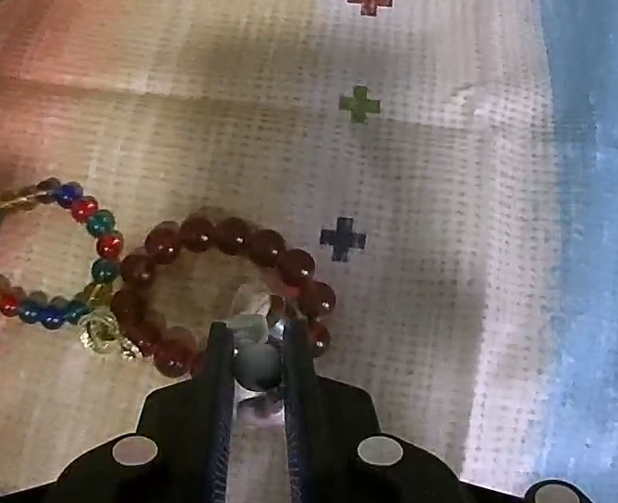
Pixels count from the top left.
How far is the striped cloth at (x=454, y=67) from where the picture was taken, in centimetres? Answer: That's 22.5 cm.
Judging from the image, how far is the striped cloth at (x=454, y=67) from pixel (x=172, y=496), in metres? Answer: Estimated: 0.204 m.
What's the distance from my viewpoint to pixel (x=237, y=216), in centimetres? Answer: I'd estimate 20.6 cm.
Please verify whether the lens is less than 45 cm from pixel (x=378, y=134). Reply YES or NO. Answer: YES
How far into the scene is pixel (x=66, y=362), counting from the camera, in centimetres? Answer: I'd say 18.5 cm.
